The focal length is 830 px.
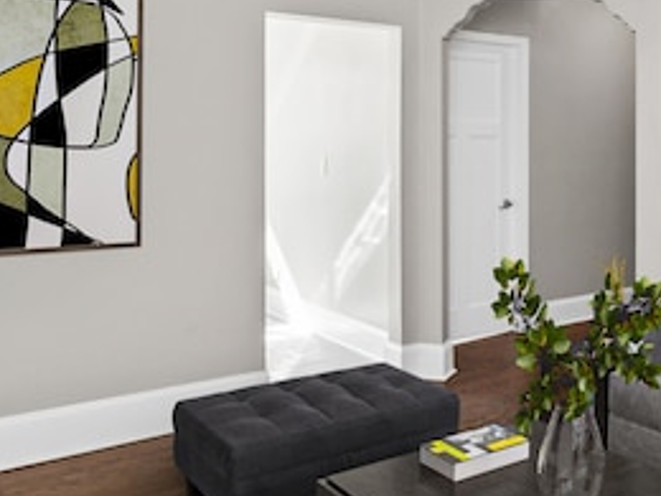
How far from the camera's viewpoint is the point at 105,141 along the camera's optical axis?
4034 millimetres

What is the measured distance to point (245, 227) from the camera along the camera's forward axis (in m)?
4.48

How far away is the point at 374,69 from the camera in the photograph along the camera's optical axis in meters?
5.18

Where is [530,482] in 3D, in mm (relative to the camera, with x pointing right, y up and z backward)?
(562, -645, -2314)

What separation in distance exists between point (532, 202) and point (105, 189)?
317cm

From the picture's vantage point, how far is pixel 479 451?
2.42 m

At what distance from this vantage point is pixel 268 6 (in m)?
4.41

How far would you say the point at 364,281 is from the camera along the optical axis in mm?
5558

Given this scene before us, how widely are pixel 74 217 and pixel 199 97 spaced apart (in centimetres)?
82

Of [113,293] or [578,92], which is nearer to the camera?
[113,293]

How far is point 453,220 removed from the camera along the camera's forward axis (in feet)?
18.5

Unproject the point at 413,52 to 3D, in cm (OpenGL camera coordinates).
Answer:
(51, 119, -491)

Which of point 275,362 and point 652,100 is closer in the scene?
point 652,100

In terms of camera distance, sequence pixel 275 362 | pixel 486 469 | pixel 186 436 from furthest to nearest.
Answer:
pixel 275 362 > pixel 186 436 > pixel 486 469

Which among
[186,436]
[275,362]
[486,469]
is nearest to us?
[486,469]

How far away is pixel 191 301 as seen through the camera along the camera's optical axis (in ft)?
14.4

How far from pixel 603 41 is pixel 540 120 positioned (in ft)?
3.04

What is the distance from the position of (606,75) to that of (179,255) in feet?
12.4

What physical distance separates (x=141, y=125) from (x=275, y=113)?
246 cm

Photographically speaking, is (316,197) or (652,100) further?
(316,197)

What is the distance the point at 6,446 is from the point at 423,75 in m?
2.83

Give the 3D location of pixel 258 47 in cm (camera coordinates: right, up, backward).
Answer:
(-36, 106, -438)

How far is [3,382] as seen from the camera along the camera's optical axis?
13.0ft
